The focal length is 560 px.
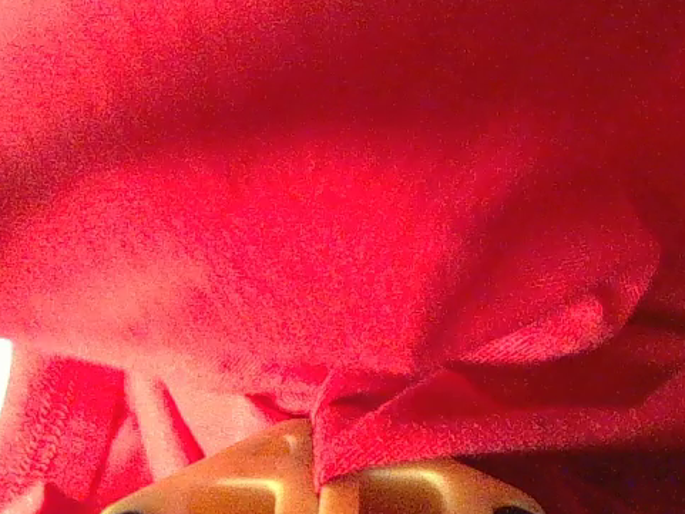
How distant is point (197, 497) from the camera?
0.226 ft

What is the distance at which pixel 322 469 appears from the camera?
0.237 ft

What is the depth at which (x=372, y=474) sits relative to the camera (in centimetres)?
7.3

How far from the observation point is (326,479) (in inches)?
2.79

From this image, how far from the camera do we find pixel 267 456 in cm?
7.8

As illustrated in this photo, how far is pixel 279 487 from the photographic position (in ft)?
0.230

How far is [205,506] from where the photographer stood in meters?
0.070

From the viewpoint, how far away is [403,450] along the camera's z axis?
76 millimetres

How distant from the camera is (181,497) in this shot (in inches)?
2.65
